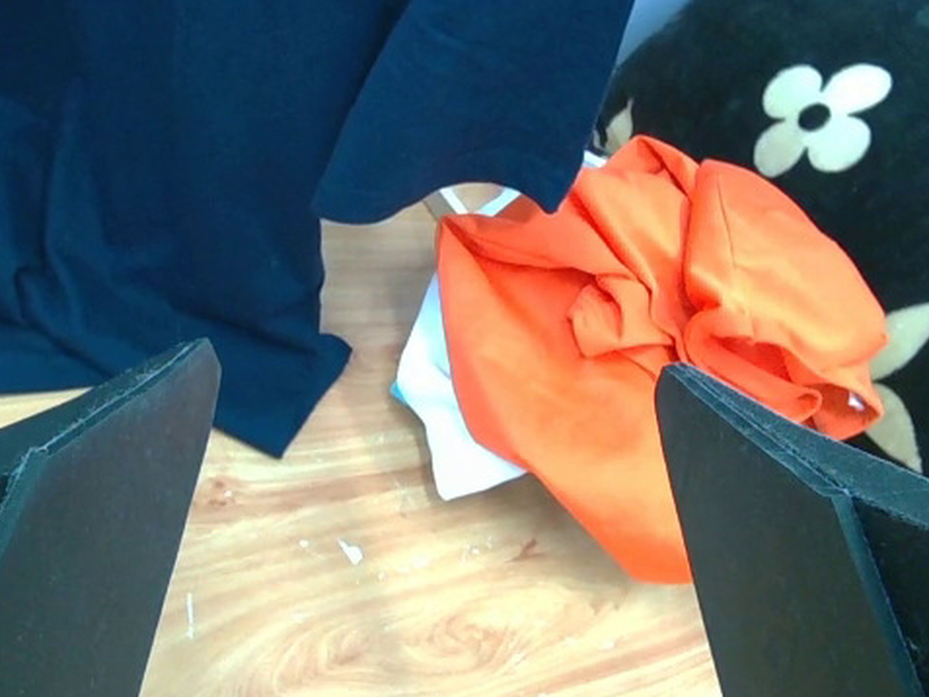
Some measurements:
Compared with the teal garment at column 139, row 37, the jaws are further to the right in the image.
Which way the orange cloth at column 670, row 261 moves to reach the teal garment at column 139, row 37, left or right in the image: left.
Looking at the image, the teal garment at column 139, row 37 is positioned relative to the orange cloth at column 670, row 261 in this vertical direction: up.
